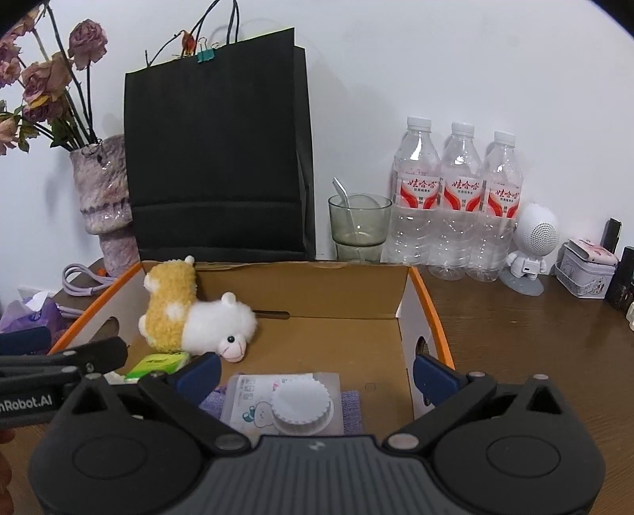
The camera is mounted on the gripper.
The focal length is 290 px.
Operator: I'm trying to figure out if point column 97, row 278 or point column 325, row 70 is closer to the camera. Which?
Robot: Point column 325, row 70
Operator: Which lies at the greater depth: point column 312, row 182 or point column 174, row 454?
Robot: Point column 312, row 182
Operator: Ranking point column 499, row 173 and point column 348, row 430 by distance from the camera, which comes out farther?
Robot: Point column 499, row 173
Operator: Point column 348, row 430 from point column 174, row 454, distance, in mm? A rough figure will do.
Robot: 186 millimetres
